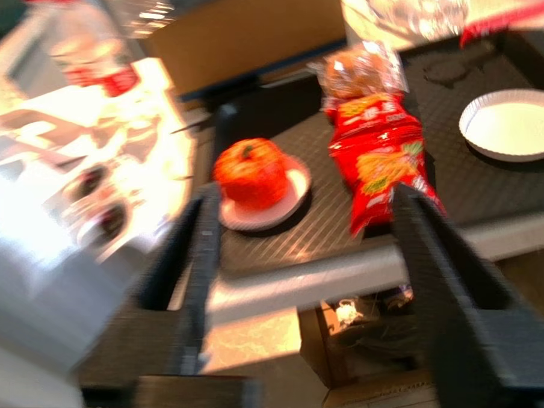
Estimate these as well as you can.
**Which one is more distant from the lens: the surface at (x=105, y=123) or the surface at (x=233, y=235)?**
The surface at (x=105, y=123)

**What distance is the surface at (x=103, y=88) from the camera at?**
About 0.687 m

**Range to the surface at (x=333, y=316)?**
About 1.207 m

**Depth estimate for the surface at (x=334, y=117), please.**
About 0.469 m

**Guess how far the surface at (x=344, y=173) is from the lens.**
About 0.383 m

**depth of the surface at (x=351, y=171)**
About 0.377 m

